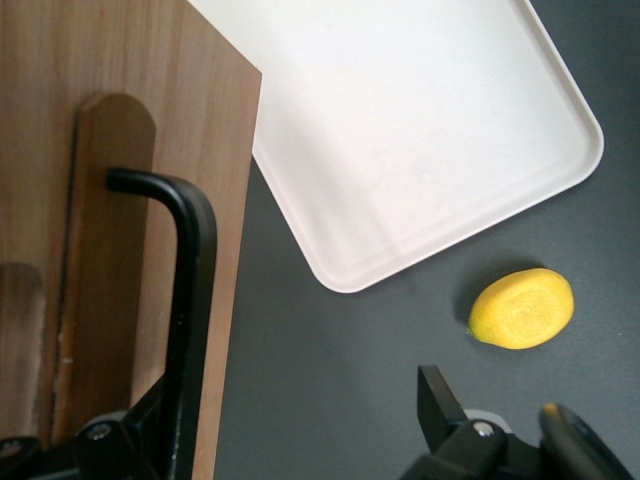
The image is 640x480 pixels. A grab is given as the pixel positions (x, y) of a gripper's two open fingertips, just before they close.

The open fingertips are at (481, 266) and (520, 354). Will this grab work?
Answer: Yes

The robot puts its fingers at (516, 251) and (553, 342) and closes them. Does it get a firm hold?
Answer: Yes

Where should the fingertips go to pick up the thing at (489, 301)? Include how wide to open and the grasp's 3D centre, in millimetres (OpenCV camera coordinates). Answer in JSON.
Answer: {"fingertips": [[486, 264], [540, 348]], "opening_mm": 86, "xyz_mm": [163, 57, 331]}

